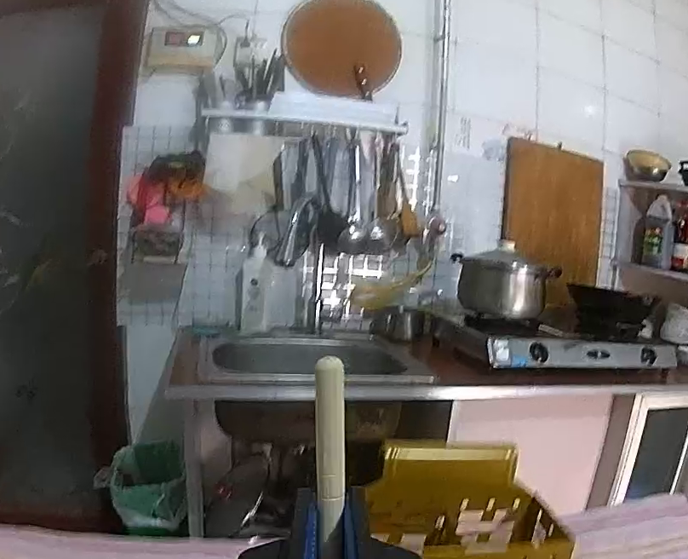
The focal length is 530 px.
Operator: Which one is farther, camera-wise: the spot at pixel x=658, y=356 or the spot at pixel x=434, y=198?
Robot: spot at pixel x=434, y=198
Operator: Is the spot at pixel x=49, y=371 less than 2 meters from the camera?
Robot: Yes
Operator: How far does the spot at pixel x=425, y=2 lie from the point of view of this shot (m)?
Robot: 1.59
Operator: What's the distance from my viewpoint to the spot at pixel x=8, y=192 (m)?
Robot: 1.36
Operator: Please tell me the depth of the spot at pixel x=450, y=35 as seen from the camera. (Unit: m)
Robot: 1.62
Operator: So how far away from us is the spot at pixel x=496, y=99 in this picture (m)?
Robot: 1.69
